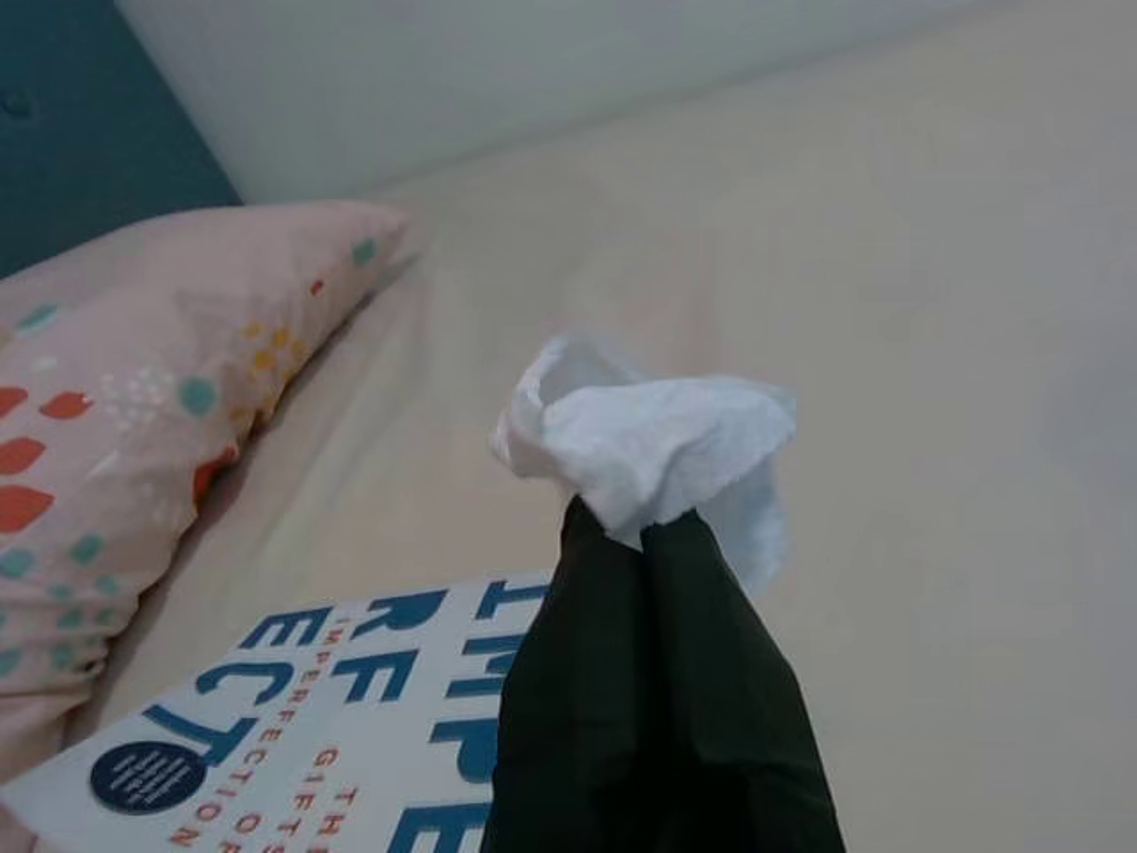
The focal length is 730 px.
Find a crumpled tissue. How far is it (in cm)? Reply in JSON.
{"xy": [649, 436], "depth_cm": 9.1}
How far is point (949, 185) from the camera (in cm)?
44.3
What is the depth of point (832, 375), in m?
0.344
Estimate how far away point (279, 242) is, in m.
0.556
